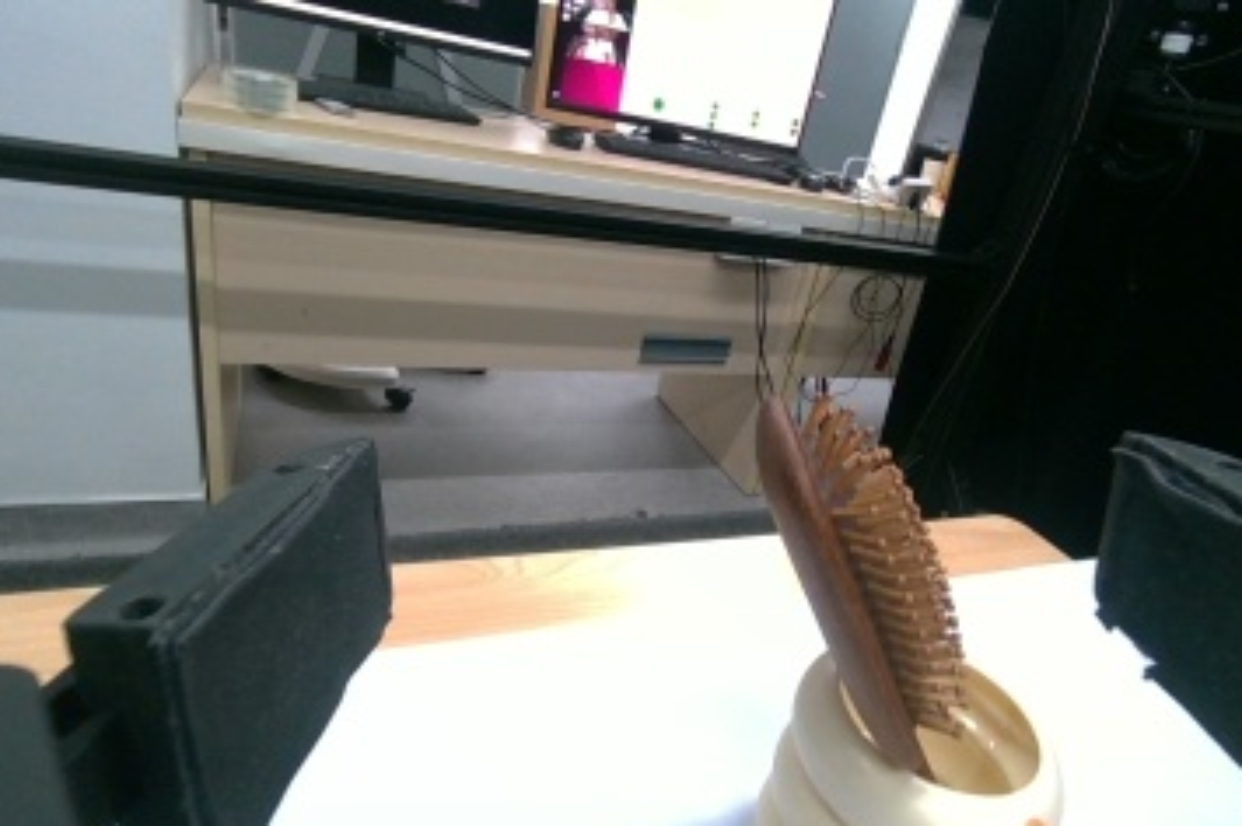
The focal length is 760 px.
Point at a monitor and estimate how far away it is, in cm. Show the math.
Pixel: (701, 68)
Opposite edges: (553, 49), (818, 77)
Size in pixels = √((818 - 553)² + (77 - 49)²) = 266 px
Actual size ≈ 61.6 cm
Depth = focal length × actual size / size in pixels = 760 × 61.6 / 266 = 176.0 cm
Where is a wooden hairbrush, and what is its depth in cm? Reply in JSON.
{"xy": [844, 509], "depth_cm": 22.1}
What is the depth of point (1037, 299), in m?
1.416
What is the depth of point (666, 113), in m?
1.694
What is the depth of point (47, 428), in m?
1.208
